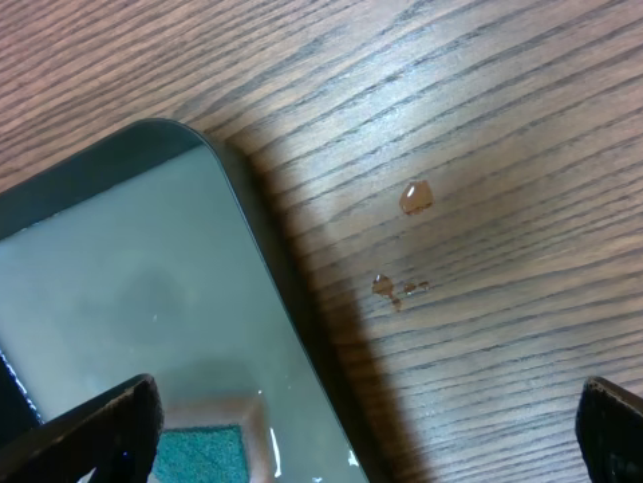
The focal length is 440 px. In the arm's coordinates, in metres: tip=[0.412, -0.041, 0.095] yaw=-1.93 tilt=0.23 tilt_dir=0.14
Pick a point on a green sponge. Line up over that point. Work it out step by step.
Green sponge: pixel (200, 451)
Spot straight below the gripper: (393, 268)
Offset right in the image ≈ -0.083 m
Offset up in the image ≈ -0.080 m
Image right, in the arm's axes = (cos(yaw), sin(yaw)) = (cos(-1.93), sin(-1.93)) = (-0.352, -0.936)
Image up, in the arm's axes = (-sin(yaw), cos(yaw)) = (0.936, -0.352)
Move = offset right × image right + offset up × image up = -0.083 × (-0.352, -0.936) + (-0.080) × (0.936, -0.352) = (-0.046, 0.106) m
Goal = tip + move = (0.412, -0.041) + (-0.046, 0.106) = (0.366, 0.065) m
Distance to move = √((-0.046)² + 0.106²) = 0.116 m
Lined up already (within 0.02 m)? 0.116 ≥ 0.02, so no
